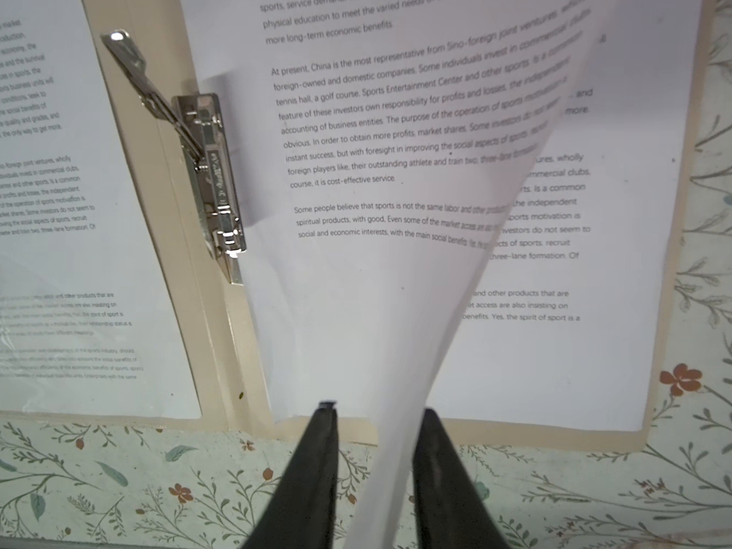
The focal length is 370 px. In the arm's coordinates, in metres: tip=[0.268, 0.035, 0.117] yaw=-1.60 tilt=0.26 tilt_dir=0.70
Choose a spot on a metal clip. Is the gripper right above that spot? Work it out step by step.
Metal clip: pixel (224, 224)
Going straight down, the gripper lands at: (406, 264)
Error right in the picture ≈ -0.090 m
Error up in the picture ≈ 0.022 m
Picture right, in the arm's axes = (cos(yaw), sin(yaw)) = (cos(-1.60), sin(-1.60)) = (-0.029, -1.000)
Picture up, in the arm's axes = (-sin(yaw), cos(yaw)) = (1.000, -0.029)
Move = error right × picture right + error up × picture up = -0.090 × (-0.029, -1.000) + 0.022 × (1.000, -0.029) = (0.025, 0.089) m
New position = tip + move = (0.268, 0.035) + (0.025, 0.089) = (0.293, 0.124) m
Distance to move = √(0.025² + 0.089²) = 0.092 m
Lined up (within 0.02 m)? 0.092 ≥ 0.02, so no
